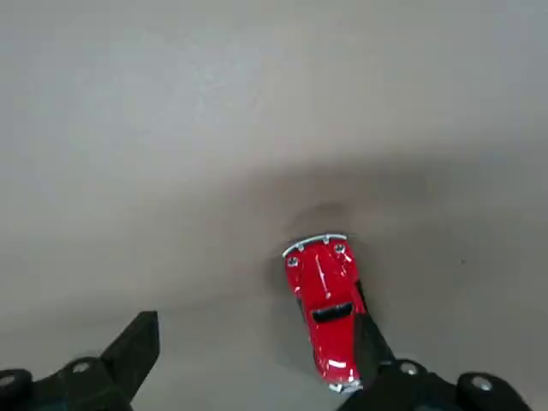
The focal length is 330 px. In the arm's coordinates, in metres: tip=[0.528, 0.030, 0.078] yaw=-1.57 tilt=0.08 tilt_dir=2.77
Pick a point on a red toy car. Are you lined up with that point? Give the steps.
Red toy car: at (320, 265)
Where the gripper would land: (268, 260)
Gap right in the picture ~ 0.034 m
Gap up in the picture ~ 0.005 m
Picture right, in the arm's axes = (cos(yaw), sin(yaw)) = (cos(-1.57), sin(-1.57)) = (0.001, -1.000)
Picture up, in the arm's axes = (-sin(yaw), cos(yaw)) = (1.000, 0.001)
Move = gap right * picture right + gap up * picture up = 0.034 * (0.001, -1.000) + 0.005 * (1.000, 0.001) = (0.005, -0.034) m
New position = tip + move = (0.528, 0.030) + (0.005, -0.034) = (0.533, -0.004) m
Length of the move = sqrt(0.005**2 + (-0.034)**2) = 0.034 m
Lined up (within 0.02 m)? 0.034 >= 0.02, so no
